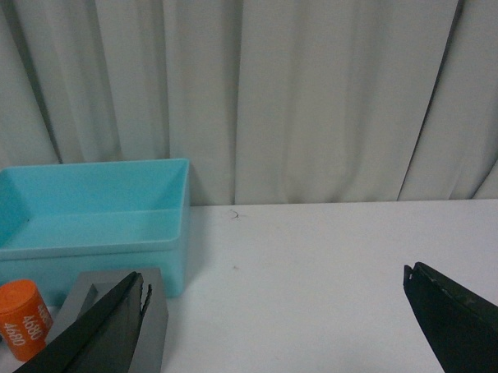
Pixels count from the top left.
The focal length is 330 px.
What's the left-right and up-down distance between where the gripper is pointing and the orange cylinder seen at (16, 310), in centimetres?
22.5 centimetres left and 18.5 centimetres down should do it.
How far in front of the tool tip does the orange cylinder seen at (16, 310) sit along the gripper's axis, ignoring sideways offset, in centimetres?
14.7 centimetres in the pointing direction.
